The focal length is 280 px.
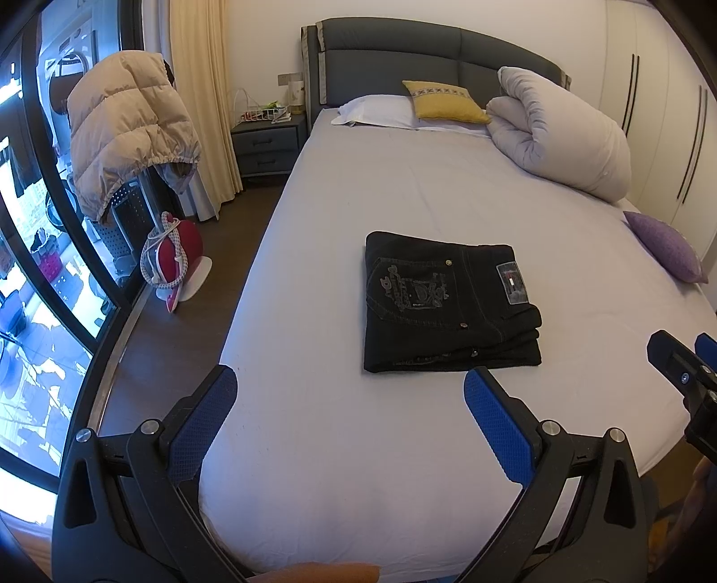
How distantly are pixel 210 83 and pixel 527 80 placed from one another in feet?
6.858

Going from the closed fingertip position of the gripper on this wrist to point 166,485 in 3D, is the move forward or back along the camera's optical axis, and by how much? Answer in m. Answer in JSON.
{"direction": "back", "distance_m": 0.087}

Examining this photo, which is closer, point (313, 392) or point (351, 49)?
point (313, 392)

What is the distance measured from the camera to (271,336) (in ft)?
1.229

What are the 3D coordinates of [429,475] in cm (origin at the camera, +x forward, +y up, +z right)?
(24.0, -19.8, 8.0)

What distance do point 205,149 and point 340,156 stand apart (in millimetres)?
1365

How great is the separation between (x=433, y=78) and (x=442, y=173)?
1.655m

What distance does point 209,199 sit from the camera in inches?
70.20

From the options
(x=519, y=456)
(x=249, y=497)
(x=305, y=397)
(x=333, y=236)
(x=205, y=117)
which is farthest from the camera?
(x=205, y=117)

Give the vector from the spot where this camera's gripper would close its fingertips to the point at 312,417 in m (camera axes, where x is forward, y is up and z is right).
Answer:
(0.161, -0.113, -0.047)

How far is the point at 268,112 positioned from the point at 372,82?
88.7 centimetres

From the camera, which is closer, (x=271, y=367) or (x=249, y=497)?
(x=249, y=497)

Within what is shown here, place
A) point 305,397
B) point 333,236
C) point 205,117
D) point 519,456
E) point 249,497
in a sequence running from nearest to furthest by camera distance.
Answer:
point 519,456 → point 249,497 → point 305,397 → point 333,236 → point 205,117

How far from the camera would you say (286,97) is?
2.052 meters

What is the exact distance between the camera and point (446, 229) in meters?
0.594

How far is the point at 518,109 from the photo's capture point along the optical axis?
3.359 ft

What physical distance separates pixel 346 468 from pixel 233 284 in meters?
1.313

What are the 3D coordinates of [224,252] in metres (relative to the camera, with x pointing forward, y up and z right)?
(1.579, 0.216, -0.791)

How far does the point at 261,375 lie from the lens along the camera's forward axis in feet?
1.082

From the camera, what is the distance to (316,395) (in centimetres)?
31.2

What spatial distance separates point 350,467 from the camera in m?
0.249

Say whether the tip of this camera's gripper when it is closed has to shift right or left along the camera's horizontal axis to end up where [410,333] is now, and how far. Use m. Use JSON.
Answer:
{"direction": "right", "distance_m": 0.069}

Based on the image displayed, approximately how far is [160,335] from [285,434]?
1.226 meters

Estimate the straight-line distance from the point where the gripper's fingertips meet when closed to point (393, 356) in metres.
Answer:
0.198

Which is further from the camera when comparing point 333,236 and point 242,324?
point 333,236

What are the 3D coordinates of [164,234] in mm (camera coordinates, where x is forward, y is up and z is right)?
(1074, 250, -886)

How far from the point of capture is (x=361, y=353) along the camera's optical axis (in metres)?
0.357
